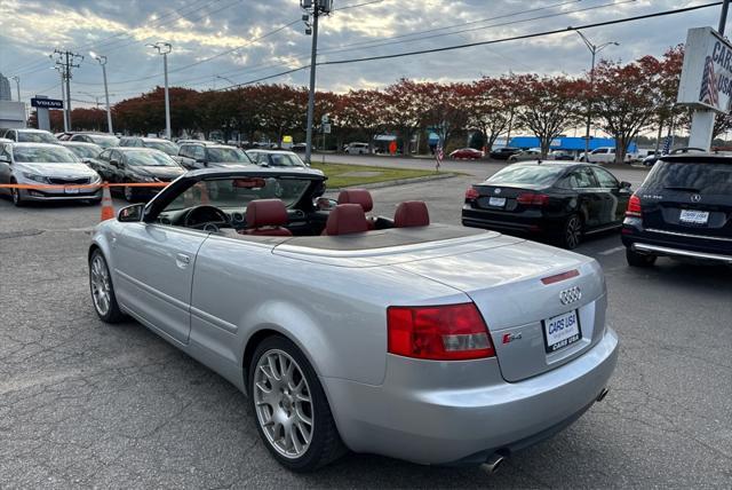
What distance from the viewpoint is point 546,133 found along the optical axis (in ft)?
154

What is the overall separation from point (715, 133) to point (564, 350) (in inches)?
1986

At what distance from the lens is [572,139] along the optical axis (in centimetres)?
7919

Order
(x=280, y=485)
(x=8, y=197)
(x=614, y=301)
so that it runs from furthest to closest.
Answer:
(x=8, y=197) > (x=614, y=301) > (x=280, y=485)

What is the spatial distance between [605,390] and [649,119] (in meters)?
44.7

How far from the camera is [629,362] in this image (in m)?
4.12

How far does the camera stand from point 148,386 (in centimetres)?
351

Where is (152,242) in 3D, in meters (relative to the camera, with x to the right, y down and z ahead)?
(-1.53, -0.02, 3.74)

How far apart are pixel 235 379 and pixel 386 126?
57.0 metres

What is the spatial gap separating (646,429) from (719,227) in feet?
13.9

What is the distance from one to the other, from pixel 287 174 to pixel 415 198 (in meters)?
12.0

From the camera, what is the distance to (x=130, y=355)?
4.00 meters

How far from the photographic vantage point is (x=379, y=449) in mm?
2270

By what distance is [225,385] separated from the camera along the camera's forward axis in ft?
11.7

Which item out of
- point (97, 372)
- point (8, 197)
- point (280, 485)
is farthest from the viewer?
point (8, 197)

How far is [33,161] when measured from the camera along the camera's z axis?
42.7 feet

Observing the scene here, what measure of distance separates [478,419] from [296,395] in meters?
0.93

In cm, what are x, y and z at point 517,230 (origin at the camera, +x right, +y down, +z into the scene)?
(246, -23, 843)

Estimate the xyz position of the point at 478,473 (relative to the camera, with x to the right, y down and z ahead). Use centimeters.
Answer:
(58, 116, 265)

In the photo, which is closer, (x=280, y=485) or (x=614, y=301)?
(x=280, y=485)

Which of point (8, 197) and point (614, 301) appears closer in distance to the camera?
point (614, 301)

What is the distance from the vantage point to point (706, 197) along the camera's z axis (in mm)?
6344

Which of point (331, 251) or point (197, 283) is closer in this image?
point (331, 251)
